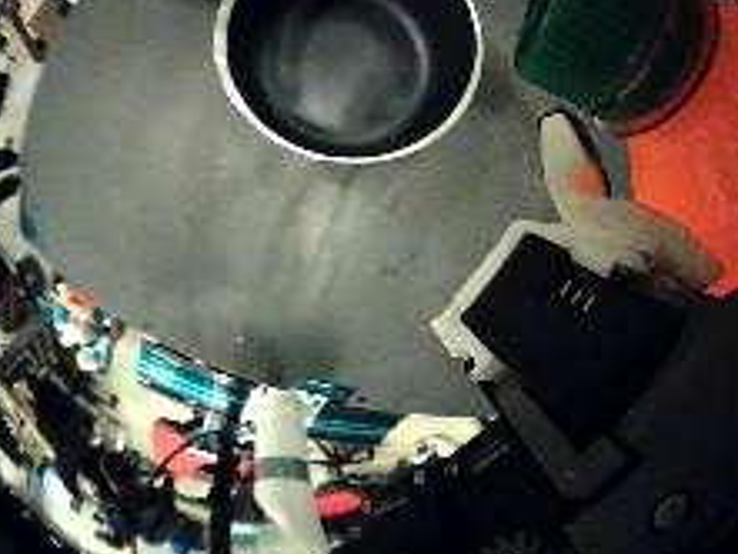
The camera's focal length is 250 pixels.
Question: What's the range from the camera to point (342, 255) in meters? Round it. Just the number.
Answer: 0.28

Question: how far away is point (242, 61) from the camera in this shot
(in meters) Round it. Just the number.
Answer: 0.14

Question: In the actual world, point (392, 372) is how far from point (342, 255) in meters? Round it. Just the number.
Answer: 0.20

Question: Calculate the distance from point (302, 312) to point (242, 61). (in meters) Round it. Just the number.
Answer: 0.26

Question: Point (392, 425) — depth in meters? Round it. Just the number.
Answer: 0.63

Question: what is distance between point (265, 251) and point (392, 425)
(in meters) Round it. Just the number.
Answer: 0.57

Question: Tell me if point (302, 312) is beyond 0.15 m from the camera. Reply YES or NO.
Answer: YES.

